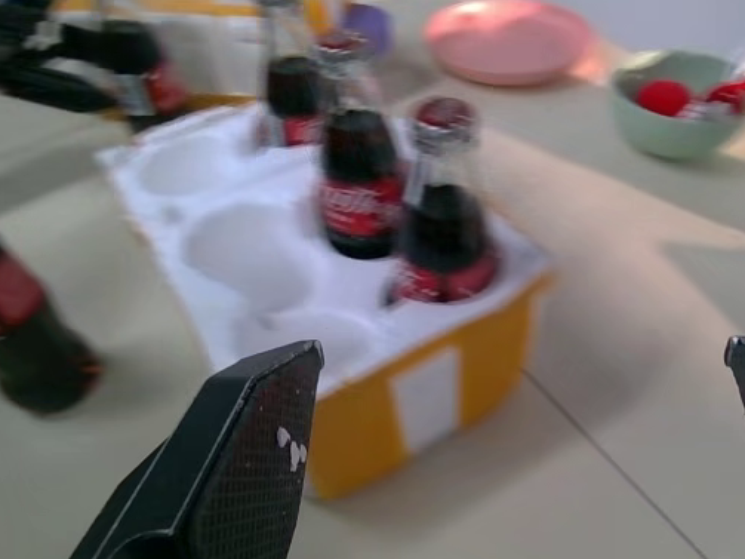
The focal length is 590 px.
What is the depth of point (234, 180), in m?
0.36
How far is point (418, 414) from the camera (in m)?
0.30
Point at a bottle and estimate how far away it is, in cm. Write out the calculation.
Location: (362, 174)
Edge pixels: (358, 34), (360, 258)
Span in pixels = √((360 − 358)² + (258 − 34)²) = 224 px
Physical span ≈ 12.1 cm
Distance from the camera = focal length × physical span ÷ span in pixels = 590 × 12.1 ÷ 224 = 31.9 cm
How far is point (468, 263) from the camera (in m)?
0.28
